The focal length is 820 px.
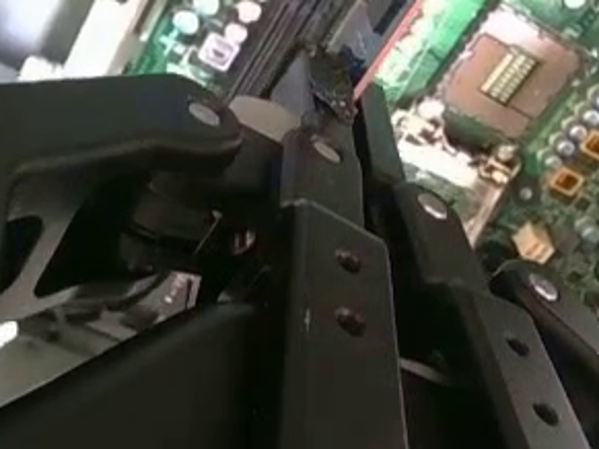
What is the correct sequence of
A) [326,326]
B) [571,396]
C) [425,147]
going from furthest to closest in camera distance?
[425,147] > [571,396] > [326,326]

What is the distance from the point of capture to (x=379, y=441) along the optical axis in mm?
72

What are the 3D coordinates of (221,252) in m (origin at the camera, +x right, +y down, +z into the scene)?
(-0.011, 0.004, 0.114)

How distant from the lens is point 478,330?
9.5cm

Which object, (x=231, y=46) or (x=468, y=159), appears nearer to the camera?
(x=231, y=46)

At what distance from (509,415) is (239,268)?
1.64 inches

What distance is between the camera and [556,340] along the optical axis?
0.11 meters

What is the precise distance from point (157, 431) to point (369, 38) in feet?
0.36

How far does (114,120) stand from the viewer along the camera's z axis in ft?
0.32

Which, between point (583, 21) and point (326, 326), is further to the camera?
point (583, 21)

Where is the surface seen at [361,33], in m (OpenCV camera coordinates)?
(0.013, -0.040, 0.167)

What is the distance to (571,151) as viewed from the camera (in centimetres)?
29.9

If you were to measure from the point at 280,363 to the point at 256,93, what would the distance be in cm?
21.7

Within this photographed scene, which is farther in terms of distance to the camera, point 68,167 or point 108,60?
point 108,60

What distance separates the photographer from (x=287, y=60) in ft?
0.91

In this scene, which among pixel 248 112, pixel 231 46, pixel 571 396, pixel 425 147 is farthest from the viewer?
pixel 425 147

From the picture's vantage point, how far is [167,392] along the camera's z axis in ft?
0.25

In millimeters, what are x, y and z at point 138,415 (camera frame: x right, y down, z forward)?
(-14, 16, 72)

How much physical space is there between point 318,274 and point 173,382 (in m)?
0.02

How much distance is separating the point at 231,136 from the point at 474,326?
0.04m

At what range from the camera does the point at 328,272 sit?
0.298 ft

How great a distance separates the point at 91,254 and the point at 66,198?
0.01m

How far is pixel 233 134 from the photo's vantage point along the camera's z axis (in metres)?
0.11
